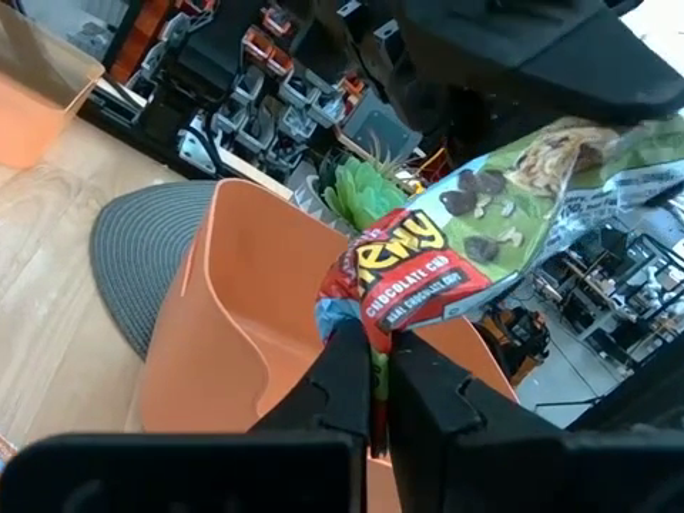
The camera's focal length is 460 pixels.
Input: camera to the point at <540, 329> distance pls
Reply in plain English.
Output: 264.9 centimeters.
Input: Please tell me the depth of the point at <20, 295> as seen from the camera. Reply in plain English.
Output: 28.6 centimeters from the camera.
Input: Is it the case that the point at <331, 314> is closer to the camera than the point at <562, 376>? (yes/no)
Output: Yes
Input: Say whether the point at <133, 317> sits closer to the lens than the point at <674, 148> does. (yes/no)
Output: No
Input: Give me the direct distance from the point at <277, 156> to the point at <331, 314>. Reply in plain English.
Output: Close to 228.2 centimeters.
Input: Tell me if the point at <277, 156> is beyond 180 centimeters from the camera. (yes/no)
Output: Yes
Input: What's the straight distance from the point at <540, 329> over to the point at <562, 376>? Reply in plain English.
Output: Looks like 180.2 centimeters.
